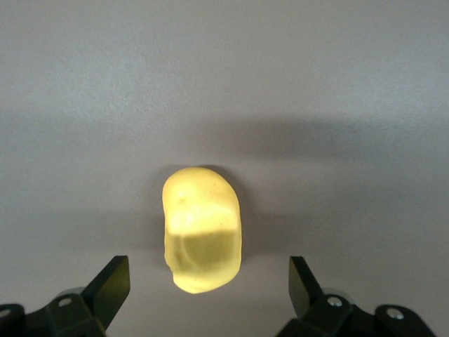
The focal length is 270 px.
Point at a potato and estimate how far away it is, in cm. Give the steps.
Position in the image: (201, 208)
Endpoints: (199, 167), (205, 291)
Apparent span = √((205 - 199)² + (291 - 167)²) = 124 px
Physical span ≈ 8.3 cm
Distance = focal length · physical span / apparent span = 270 · 8.3 / 124 = 18.1 cm
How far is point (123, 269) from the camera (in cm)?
14.4
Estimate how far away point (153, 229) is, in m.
0.222
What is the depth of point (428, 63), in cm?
19.6
